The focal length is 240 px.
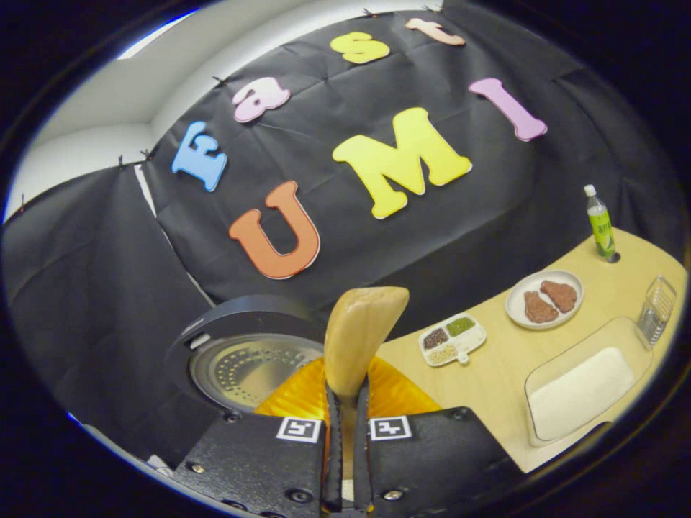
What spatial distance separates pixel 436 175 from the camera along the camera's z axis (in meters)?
0.627

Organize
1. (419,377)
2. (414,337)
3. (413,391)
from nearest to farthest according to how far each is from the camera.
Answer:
(413,391) → (419,377) → (414,337)

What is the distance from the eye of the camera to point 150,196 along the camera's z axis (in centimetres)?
71.2

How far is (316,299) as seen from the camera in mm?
751

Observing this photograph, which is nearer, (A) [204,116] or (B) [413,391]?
(B) [413,391]

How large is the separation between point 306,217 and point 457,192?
1.586ft

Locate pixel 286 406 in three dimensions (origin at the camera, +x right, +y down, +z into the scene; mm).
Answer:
(-26, 73, 79)

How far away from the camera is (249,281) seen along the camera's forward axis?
76.3 cm

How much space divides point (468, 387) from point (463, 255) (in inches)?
17.51

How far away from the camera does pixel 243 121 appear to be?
0.674 m

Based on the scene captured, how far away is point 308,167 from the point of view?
69.6 centimetres

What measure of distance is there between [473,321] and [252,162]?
0.900m

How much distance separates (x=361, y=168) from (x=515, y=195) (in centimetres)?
50.6

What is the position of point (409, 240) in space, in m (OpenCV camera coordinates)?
(0.197, -0.064, 0.684)

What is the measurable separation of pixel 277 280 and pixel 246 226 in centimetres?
23.6

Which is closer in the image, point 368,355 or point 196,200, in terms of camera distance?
point 368,355

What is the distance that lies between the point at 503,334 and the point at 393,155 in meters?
0.652

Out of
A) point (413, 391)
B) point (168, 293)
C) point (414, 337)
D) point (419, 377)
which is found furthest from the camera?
point (168, 293)

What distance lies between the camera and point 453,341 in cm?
50.5

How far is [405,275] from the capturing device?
69.8 centimetres

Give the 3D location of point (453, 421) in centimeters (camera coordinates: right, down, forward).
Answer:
(3.9, 6.6, 5.6)

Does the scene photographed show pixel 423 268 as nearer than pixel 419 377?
No

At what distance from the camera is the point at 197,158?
27.59 inches
